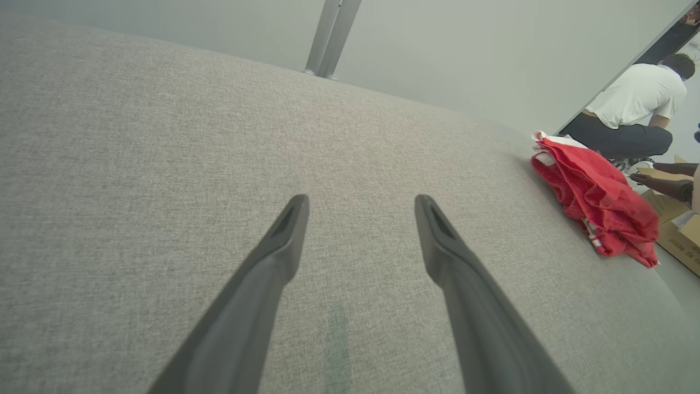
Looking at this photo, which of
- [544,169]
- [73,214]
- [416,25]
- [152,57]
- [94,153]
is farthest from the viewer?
[416,25]

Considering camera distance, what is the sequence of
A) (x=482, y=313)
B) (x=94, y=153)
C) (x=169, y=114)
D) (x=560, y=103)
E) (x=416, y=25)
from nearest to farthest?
(x=482, y=313)
(x=94, y=153)
(x=169, y=114)
(x=416, y=25)
(x=560, y=103)

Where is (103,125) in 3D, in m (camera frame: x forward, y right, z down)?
(0.168, -0.164, -0.040)

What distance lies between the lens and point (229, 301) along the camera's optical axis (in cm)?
6.1

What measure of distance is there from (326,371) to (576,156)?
41.9 centimetres

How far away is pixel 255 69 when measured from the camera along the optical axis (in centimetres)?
30.6

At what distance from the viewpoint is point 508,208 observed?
304mm

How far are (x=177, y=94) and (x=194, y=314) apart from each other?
178 millimetres

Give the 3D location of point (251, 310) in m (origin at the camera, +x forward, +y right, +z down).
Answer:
(0.062, -0.023, 0.029)

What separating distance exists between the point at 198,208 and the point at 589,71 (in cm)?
117.9

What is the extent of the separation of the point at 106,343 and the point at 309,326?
8.9 cm

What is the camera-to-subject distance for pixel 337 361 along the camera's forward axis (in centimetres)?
13.6

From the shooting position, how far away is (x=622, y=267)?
13.58 inches

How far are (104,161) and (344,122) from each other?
200 mm

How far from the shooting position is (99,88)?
0.19 metres

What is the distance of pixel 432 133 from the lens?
14.19 inches

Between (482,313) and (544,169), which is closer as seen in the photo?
(482,313)

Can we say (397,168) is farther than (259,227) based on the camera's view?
Yes

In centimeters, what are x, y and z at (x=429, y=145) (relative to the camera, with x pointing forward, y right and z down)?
(32.7, 9.6, -5.1)

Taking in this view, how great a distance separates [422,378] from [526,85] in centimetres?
96.4

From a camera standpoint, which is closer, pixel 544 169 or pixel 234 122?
pixel 234 122

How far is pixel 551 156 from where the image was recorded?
14.79 inches

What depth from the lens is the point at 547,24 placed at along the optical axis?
69.8cm
